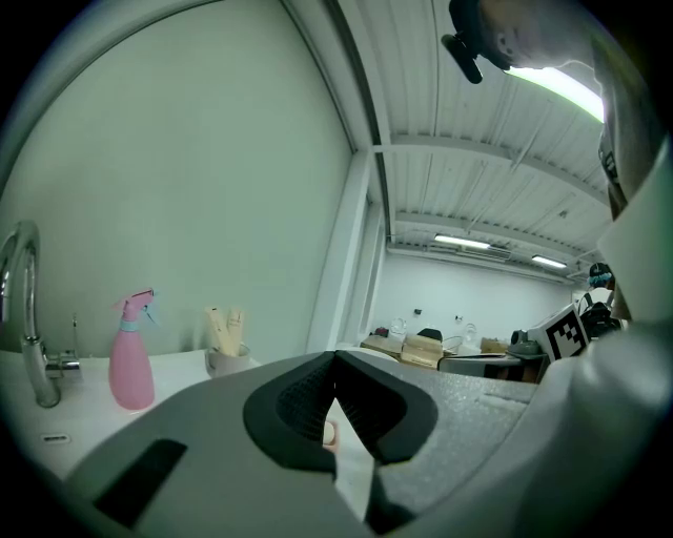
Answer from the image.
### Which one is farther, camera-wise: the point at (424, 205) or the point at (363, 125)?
point at (424, 205)

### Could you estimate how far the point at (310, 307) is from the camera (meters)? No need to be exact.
1.2

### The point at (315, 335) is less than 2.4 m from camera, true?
yes

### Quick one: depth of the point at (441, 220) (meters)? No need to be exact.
2.9

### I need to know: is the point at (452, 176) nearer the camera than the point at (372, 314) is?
yes

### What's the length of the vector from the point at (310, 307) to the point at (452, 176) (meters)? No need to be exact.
2.7

